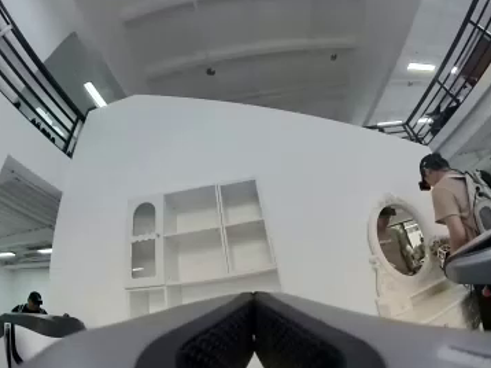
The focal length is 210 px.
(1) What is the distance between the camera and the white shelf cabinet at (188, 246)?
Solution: ~149.4cm.
